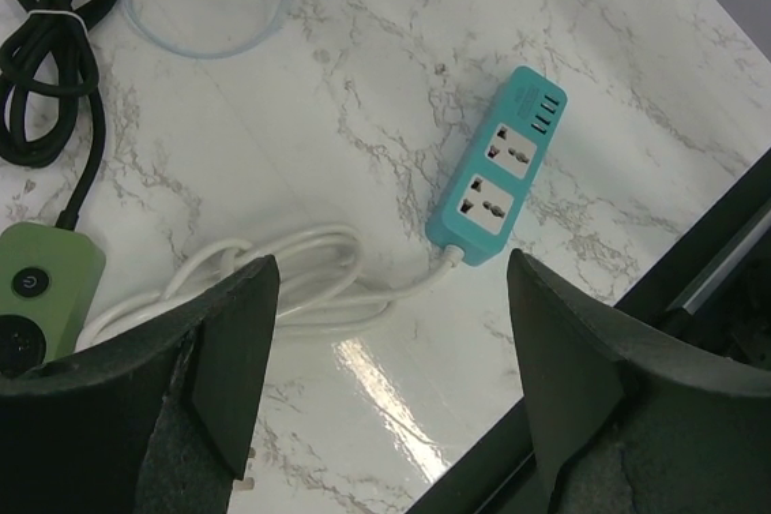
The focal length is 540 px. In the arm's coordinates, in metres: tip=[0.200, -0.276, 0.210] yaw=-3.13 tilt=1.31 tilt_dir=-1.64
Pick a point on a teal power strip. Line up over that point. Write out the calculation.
Teal power strip: pixel (476, 214)
Spot straight below the gripper: (301, 361)
Gap right in the picture ≈ 0.105 m
Gap up in the picture ≈ 0.094 m
Picture right, in the arm's axes = (cos(yaw), sin(yaw)) = (cos(-3.13), sin(-3.13)) = (-1.000, -0.012)
Picture up, in the arm's axes = (-sin(yaw), cos(yaw)) = (0.012, -1.000)
Move = gap right × picture right + gap up × picture up = 0.105 × (-1.000, -0.012) + 0.094 × (0.012, -1.000) = (-0.104, -0.095) m
Goal = tip + move = (0.200, -0.276) + (-0.104, -0.095) = (0.096, -0.371) m
Distance to move = √((-0.104)² + (-0.095)²) = 0.141 m
Lined up to begin with (within 0.02 m)? 0.141 ≥ 0.02, so no
